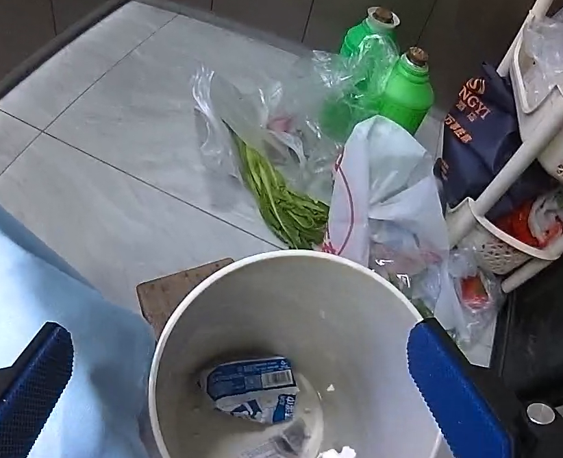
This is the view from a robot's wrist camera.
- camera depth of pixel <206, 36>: 116cm
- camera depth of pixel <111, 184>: 84cm
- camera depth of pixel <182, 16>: 120cm
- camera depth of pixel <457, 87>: 105cm
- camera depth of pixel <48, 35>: 94cm
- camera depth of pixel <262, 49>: 118cm
